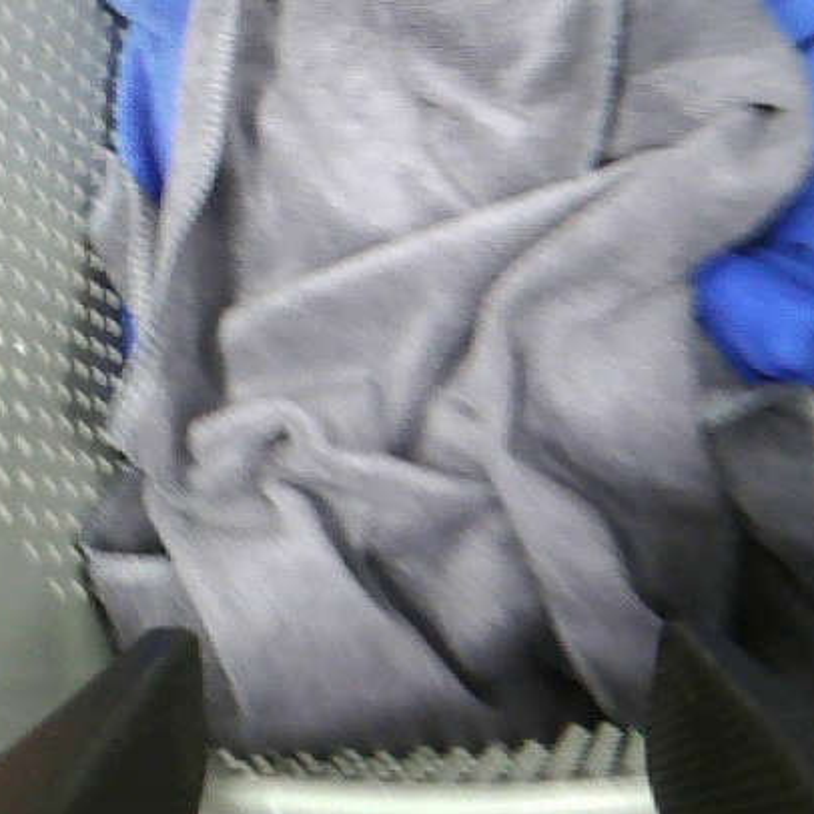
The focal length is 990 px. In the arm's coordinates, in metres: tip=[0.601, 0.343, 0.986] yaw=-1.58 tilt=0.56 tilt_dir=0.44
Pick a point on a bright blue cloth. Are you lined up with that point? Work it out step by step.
Bright blue cloth: at (800, 301)
Where the gripper would land: (562, 632)
Error right in the picture ≈ 0.066 m
Error up in the picture ≈ 0.094 m
Picture right, in the arm's axes = (cos(yaw), sin(yaw)) = (cos(-1.58), sin(-1.58)) = (-0.009, -1.000)
Picture up, in the arm's axes = (-sin(yaw), cos(yaw)) = (1.000, -0.009)
Move = error right × picture right + error up × picture up = 0.066 × (-0.009, -1.000) + 0.094 × (1.000, -0.009) = (0.093, -0.067) m
Target = tip + move = (0.601, 0.343) + (0.093, -0.067) = (0.694, 0.276) m
Distance to move = √(0.093² + (-0.067)²) = 0.115 m
Lined up (within 0.02 m)? 0.115 ≥ 0.02, so no
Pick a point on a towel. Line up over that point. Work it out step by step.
Towel: at (428, 399)
Where the gripper would land: (562, 632)
Error right in the picture ≈ -0.041 m
Error up in the picture ≈ 0.068 m
Picture right, in the arm's axes = (cos(yaw), sin(yaw)) = (cos(-1.58), sin(-1.58)) = (-0.009, -1.000)
Picture up, in the arm's axes = (-sin(yaw), cos(yaw)) = (1.000, -0.009)
Move = error right × picture right + error up × picture up = -0.041 × (-0.009, -1.000) + 0.068 × (1.000, -0.009) = (0.068, 0.040) m
Target = tip + move = (0.601, 0.343) + (0.068, 0.040) = (0.669, 0.383) m
Distance to move = √(0.068² + 0.040²) = 0.079 m
Lined up already (within 0.02 m)? 0.079 ≥ 0.02, so no
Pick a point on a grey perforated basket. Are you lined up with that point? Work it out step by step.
Grey perforated basket: at (9, 301)
Where the gripper would land: (562, 632)
Error right in the picture ≈ -0.155 m
Error up in the picture ≈ 0.092 m
Picture right, in the arm's axes = (cos(yaw), sin(yaw)) = (cos(-1.58), sin(-1.58)) = (-0.009, -1.000)
Picture up, in the arm's axes = (-sin(yaw), cos(yaw)) = (1.000, -0.009)
Move = error right × picture right + error up × picture up = -0.155 × (-0.009, -1.000) + 0.092 × (1.000, -0.009) = (0.093, 0.154) m
Target = tip + move = (0.601, 0.343) + (0.093, 0.154) = (0.694, 0.497) m
Distance to move = √(0.093² + 0.154²) = 0.180 m
Lined up (within 0.02 m)? 0.180 ≥ 0.02, so no
